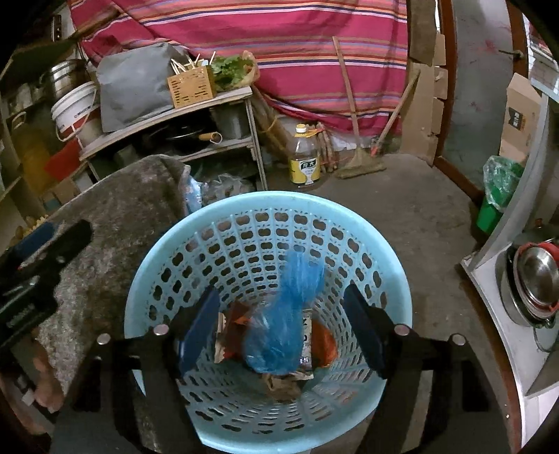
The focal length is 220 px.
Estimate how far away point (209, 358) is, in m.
0.24
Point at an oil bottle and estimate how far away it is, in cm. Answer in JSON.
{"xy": [303, 161], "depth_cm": 96.8}
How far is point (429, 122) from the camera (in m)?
1.04
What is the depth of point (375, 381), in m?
0.11
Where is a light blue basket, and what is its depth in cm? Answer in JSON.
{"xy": [231, 246], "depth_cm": 27.3}
